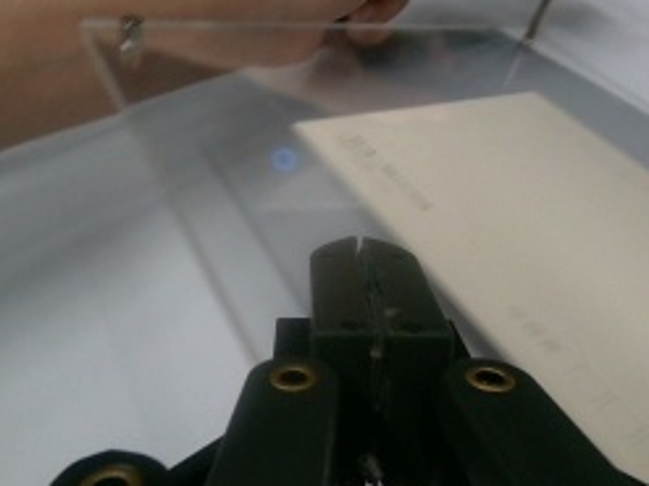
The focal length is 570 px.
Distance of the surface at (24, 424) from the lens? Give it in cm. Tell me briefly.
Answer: The surface at (24, 424) is at a depth of 21.3 cm.
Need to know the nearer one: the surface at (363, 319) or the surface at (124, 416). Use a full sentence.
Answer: Of the surface at (363, 319) and the surface at (124, 416), the one in front from the camera's view is the surface at (363, 319).
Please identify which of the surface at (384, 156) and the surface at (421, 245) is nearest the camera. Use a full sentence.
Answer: Looking at the surface at (384, 156) and the surface at (421, 245), the camera sits closer to the surface at (421, 245).
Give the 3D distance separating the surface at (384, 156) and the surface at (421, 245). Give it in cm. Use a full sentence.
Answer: The surface at (384, 156) and the surface at (421, 245) are 4.2 cm apart.
